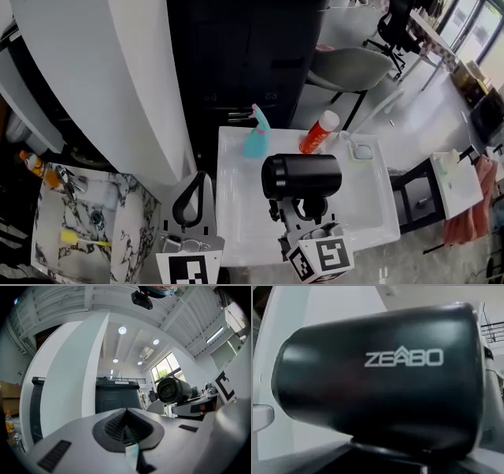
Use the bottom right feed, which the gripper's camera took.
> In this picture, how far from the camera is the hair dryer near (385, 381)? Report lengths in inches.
3 inches
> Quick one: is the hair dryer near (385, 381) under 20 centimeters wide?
yes
